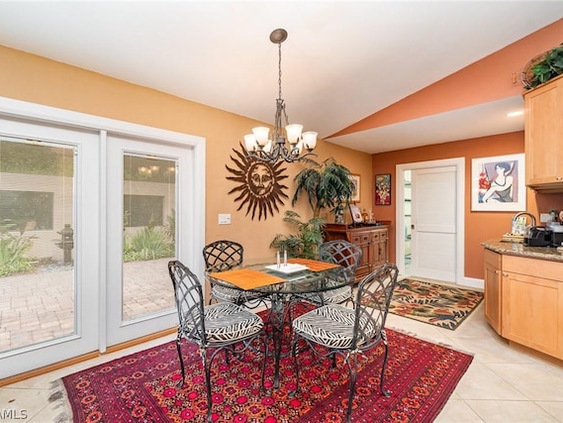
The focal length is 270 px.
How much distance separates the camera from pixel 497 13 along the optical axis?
8.02ft

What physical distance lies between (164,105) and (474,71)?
340 cm

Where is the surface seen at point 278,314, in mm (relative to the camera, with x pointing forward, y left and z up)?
(2127, 27, -805)

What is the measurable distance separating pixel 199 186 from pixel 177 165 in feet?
1.06

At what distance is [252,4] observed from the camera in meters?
1.99

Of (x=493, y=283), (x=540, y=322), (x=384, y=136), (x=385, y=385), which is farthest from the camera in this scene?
(x=384, y=136)

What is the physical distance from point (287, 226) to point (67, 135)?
2729mm

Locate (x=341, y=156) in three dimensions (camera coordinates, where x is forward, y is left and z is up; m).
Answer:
(4.99, -1.09, 1.01)

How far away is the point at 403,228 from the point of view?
210 inches

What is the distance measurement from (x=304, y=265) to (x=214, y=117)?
6.61 feet

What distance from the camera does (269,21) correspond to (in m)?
2.15

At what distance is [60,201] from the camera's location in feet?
7.35

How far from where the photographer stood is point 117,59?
2.23m

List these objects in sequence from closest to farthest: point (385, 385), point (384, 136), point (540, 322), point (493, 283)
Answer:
point (385, 385), point (540, 322), point (493, 283), point (384, 136)

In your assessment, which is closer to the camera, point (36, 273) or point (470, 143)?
point (36, 273)

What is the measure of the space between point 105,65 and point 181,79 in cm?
63

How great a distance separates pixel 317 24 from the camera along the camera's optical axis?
226cm

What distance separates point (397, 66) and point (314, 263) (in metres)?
2.28

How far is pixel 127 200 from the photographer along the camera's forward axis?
261 centimetres

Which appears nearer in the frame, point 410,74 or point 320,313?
point 320,313

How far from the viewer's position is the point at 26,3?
5.46ft

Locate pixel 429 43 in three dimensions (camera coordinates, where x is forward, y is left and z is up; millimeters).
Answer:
(2661, -1422, 1618)

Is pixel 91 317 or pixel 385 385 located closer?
pixel 385 385
